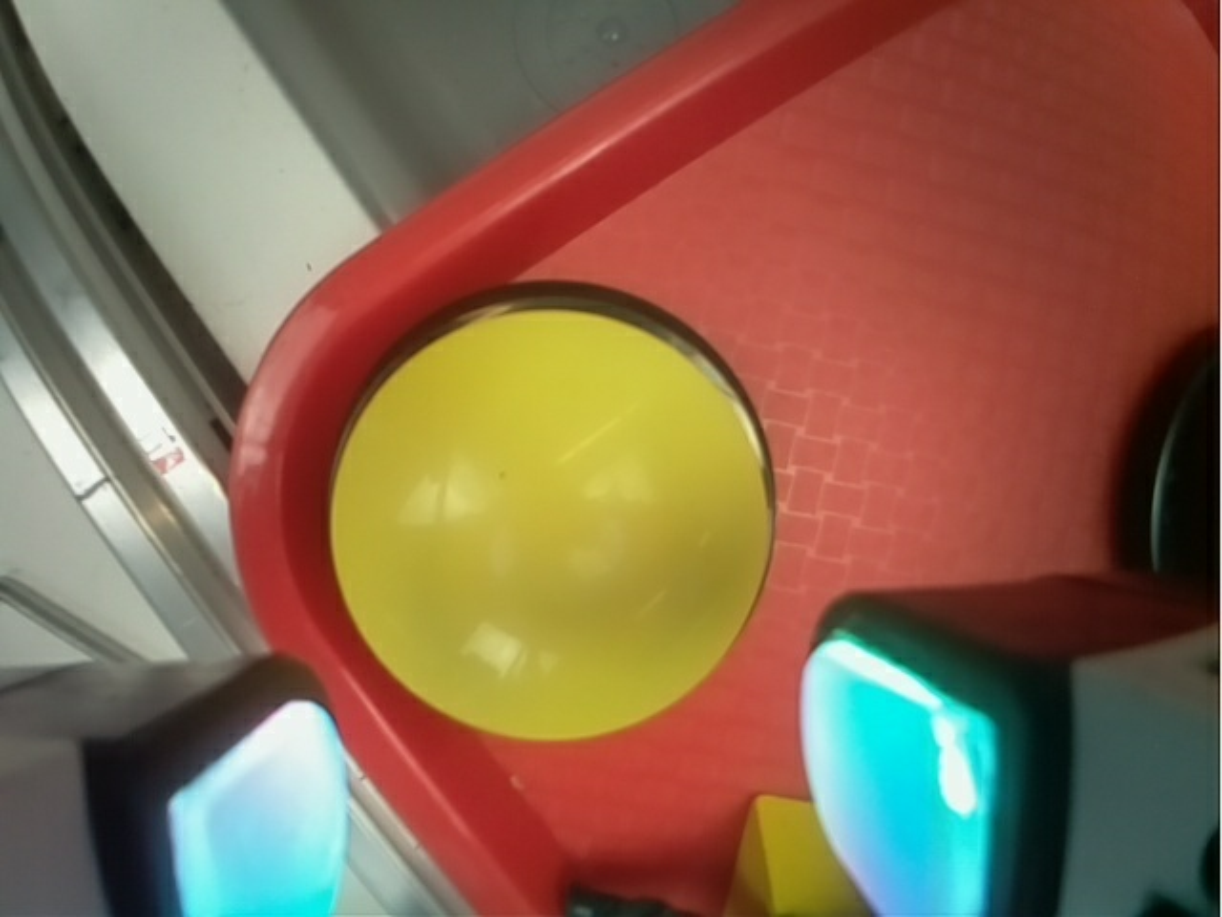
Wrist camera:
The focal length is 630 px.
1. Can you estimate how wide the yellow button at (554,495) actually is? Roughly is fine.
7 centimeters
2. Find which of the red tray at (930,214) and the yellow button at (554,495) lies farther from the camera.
the red tray
